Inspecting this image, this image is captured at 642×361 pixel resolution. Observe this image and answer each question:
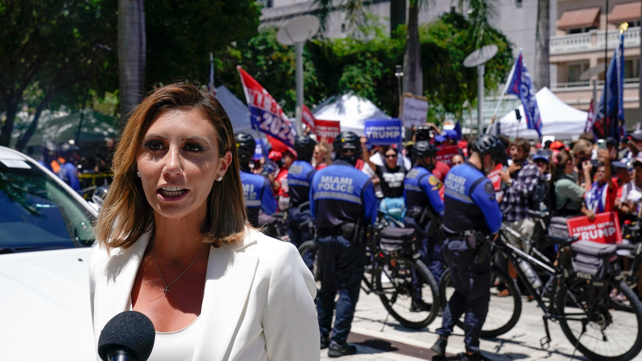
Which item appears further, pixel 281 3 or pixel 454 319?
pixel 281 3

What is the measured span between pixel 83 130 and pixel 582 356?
18188mm

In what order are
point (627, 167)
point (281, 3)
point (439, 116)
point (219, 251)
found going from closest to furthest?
1. point (219, 251)
2. point (627, 167)
3. point (439, 116)
4. point (281, 3)

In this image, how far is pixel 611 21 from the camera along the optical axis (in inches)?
1538

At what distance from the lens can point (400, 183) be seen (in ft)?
30.6

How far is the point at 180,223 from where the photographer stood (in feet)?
6.77

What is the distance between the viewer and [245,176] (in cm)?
699

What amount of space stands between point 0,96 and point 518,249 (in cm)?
1754

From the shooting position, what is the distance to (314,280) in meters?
2.00

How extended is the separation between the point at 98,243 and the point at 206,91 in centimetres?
65

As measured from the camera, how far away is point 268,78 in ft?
71.6

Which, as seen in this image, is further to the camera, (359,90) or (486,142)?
(359,90)

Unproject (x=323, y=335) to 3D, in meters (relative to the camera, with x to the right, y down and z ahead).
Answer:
(0.03, 1.56, 6.29)

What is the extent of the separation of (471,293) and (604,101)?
7.61m

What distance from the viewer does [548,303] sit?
271 inches

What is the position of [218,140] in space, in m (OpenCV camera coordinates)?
(-0.34, -0.13, 2.04)

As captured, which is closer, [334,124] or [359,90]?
[334,124]

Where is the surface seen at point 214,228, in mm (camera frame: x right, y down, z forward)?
(-347, 157, 2039)

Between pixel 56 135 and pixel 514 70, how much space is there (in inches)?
647

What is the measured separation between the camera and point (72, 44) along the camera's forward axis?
18.4m

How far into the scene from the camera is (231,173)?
7.11 ft

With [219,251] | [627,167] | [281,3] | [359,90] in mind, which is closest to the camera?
[219,251]

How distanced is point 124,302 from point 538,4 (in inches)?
746
